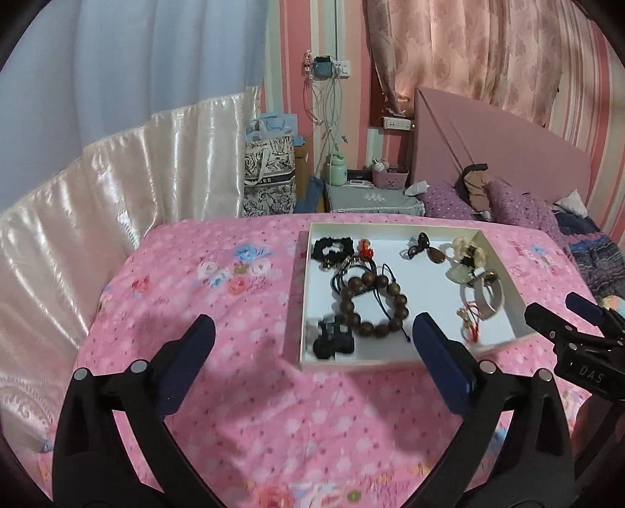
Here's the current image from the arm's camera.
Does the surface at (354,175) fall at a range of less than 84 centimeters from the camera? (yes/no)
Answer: No
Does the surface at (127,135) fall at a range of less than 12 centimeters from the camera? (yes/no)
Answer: No
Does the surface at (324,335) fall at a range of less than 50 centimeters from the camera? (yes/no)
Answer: Yes
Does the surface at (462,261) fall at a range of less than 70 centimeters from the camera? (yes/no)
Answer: Yes
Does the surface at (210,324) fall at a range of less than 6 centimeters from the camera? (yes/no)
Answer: No
